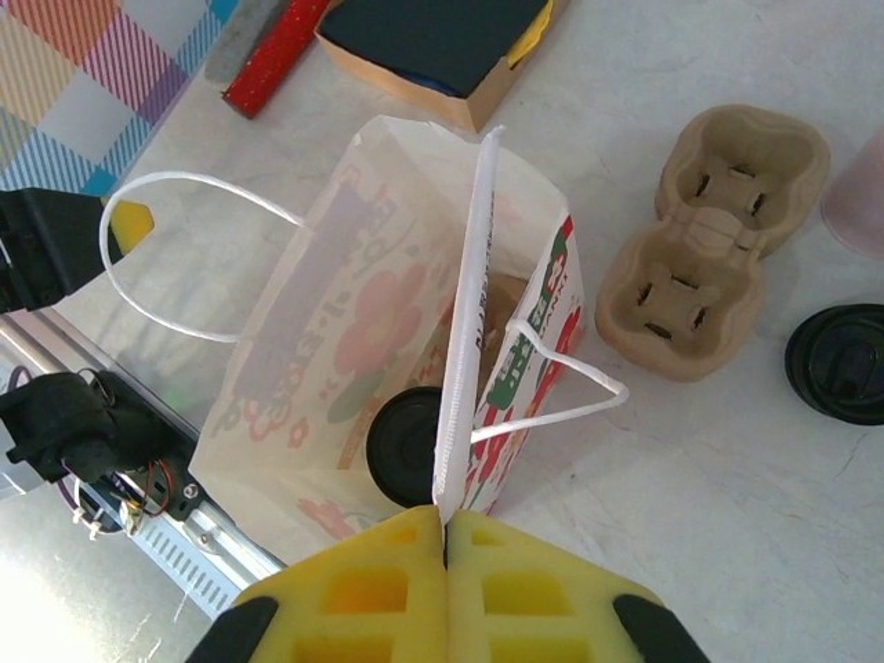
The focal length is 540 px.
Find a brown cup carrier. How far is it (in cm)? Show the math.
Location: (710, 235)
Endpoints: (646, 367), (775, 112)
Apparent size = √((775 − 646)² + (367 − 112)²) = 286 px
Physical size ≈ 21.9 cm
Distance from the camera = focal length × physical size / apparent size = 540 × 21.9 / 286 = 41.3 cm
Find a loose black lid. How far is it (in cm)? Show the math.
Location: (843, 361)
Endpoints: (834, 305), (834, 417)
Apparent size = 417 − 305 = 112 px
Physical size ≈ 8.4 cm
Distance from the camera = focal length × physical size / apparent size = 540 × 8.4 / 112 = 40.5 cm
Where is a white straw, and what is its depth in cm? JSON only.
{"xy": [467, 304], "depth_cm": 11.2}
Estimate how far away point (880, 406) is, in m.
0.404
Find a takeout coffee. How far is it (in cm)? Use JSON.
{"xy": [405, 463], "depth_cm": 38.8}
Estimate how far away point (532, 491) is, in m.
0.478
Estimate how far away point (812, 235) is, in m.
0.467
